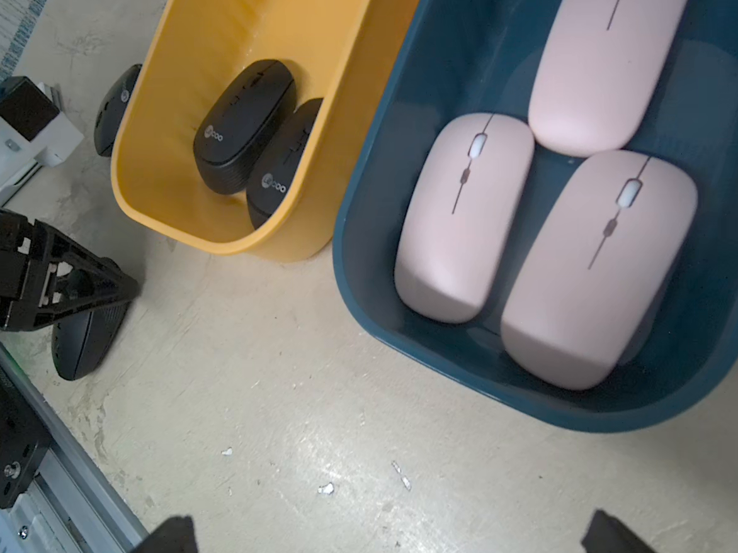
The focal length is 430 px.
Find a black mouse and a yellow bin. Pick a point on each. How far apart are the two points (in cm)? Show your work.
Black mouse: at (254, 105), depth ≈ 29.8 cm
Yellow bin: at (309, 3), depth ≈ 32.6 cm
Difference in the image plane ≈ 9.2 cm
Depth difference = 32.6 - 29.8 = 2.8 cm
Total distance = sqrt(difference in the image plane^2 + depth difference^2) = sqrt(9.2^2 + 2.8^2) = 9.6 cm
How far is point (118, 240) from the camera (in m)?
0.374
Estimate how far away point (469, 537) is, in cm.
22.1
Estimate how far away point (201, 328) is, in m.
0.319
